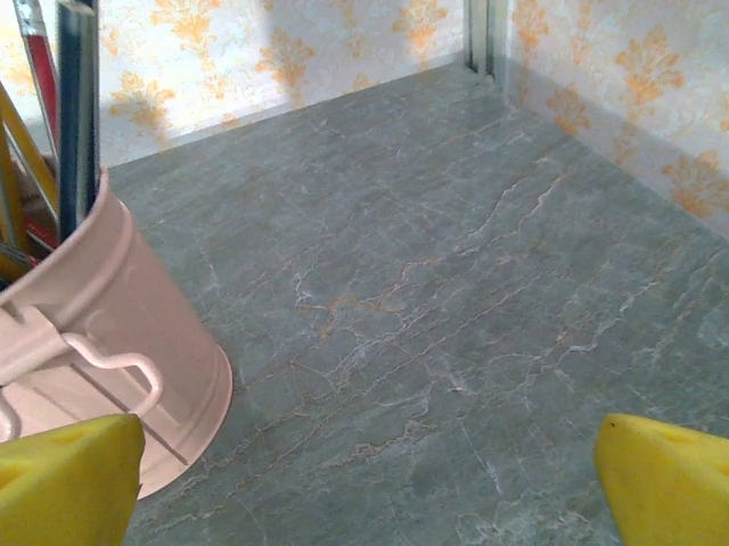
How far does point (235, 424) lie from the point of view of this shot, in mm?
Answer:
The depth is 205 millimeters.
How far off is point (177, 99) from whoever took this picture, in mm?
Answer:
Estimated at 426 millimeters.
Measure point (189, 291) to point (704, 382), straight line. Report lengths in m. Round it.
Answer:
0.27 meters
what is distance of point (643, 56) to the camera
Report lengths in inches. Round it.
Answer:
Estimated at 12 inches.
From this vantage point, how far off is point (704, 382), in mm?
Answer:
Estimated at 184 millimeters.
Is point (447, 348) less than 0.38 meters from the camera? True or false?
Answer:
true
